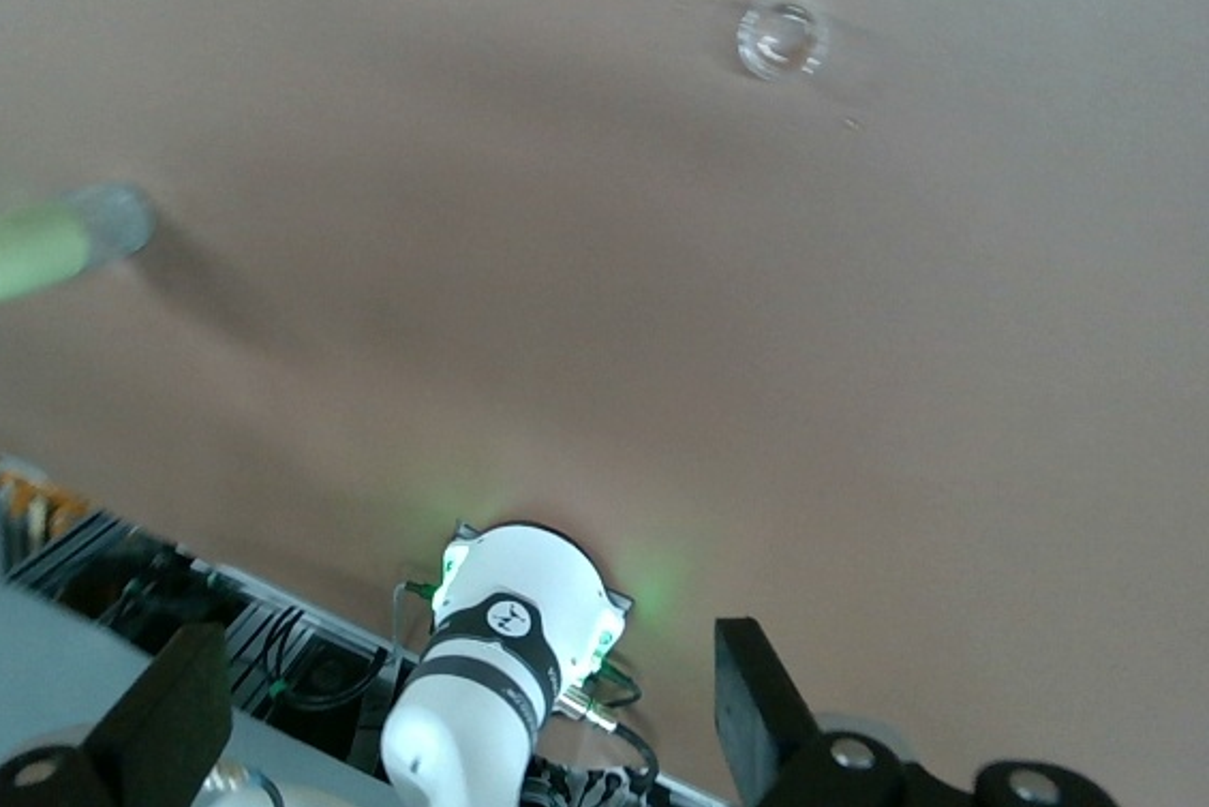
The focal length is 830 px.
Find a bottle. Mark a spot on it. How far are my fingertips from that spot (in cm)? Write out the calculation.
Where the fingertips would meet: at (474, 632), depth ≈ 16.4 cm
Bottle: at (3, 257), depth ≈ 66.8 cm
Forward = object depth - fingertip depth = 66.8 - 16.4 = 50.4 cm
Right of the fingertips ≈ -41.7 cm
Down from the fingertips ≈ -11.9 cm
Distance = sqrt(forward^2 + right^2 + down^2) = sqrt(50.4^2 + (-41.7)^2 + (-11.9)^2) = 66.5 cm
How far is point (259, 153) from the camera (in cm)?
74.5
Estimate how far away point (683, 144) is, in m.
0.624
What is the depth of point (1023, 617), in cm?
67.8
